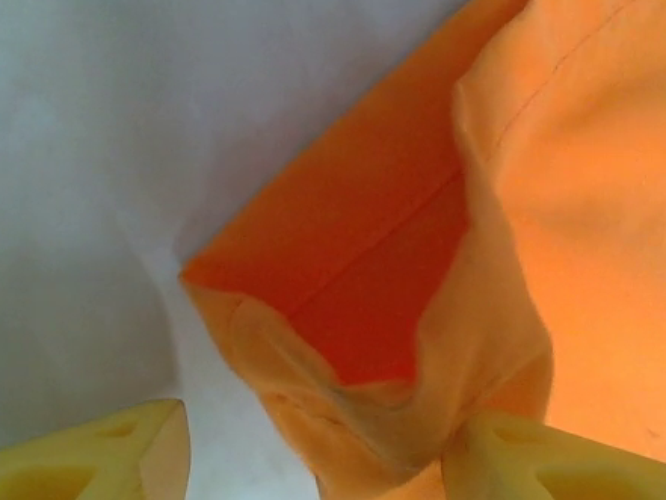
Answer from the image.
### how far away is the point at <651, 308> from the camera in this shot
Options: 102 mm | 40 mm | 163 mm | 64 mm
163 mm

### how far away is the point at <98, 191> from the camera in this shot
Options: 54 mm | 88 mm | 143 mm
88 mm

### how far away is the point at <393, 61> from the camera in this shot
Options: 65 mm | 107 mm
107 mm

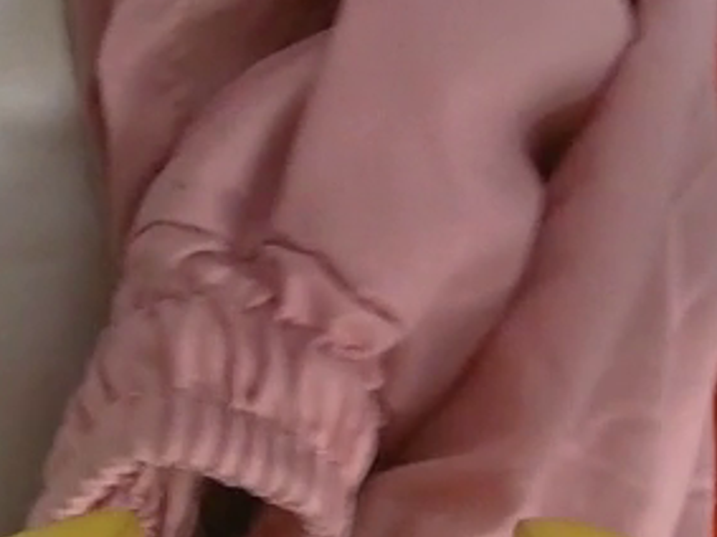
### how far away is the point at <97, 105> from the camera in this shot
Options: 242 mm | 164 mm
164 mm

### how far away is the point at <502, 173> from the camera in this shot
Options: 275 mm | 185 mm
185 mm

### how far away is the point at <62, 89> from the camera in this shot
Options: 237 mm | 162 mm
162 mm

